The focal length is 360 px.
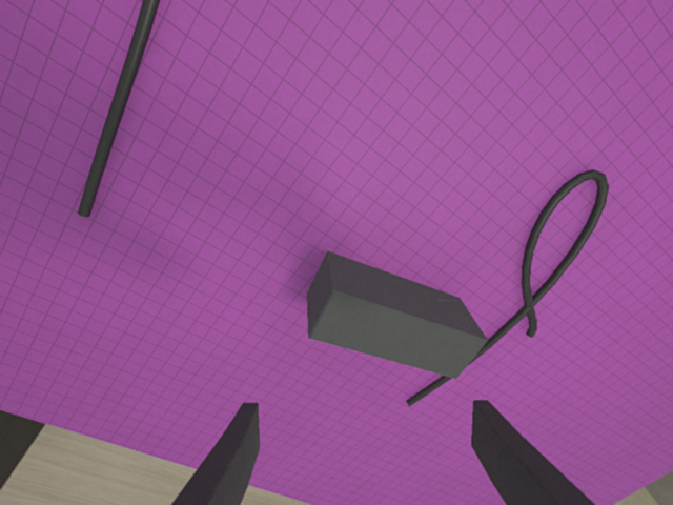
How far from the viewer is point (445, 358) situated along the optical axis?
23.3 centimetres

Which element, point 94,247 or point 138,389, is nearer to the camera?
point 94,247

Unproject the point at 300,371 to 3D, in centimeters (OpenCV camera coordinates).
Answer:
(-2.9, 9.7, 29.3)

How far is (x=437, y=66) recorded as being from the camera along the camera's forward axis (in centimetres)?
19.5

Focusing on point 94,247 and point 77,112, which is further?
point 94,247

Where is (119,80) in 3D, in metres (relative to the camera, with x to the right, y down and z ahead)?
(-0.108, -0.085, 0.179)

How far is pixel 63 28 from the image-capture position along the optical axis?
0.172 metres

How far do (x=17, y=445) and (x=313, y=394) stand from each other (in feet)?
4.293

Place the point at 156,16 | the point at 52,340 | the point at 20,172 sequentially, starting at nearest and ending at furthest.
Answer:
the point at 156,16
the point at 20,172
the point at 52,340

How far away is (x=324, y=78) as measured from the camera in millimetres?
192

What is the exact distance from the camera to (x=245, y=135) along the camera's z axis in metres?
0.202

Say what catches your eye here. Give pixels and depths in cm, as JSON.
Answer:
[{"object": "block", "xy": [390, 318], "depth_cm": 21.2}]

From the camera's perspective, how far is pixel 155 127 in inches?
7.72

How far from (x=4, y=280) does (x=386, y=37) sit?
0.274m

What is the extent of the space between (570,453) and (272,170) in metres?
0.429

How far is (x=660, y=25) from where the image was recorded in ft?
0.640

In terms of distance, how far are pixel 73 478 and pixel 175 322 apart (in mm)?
1601

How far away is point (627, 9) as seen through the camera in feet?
0.623
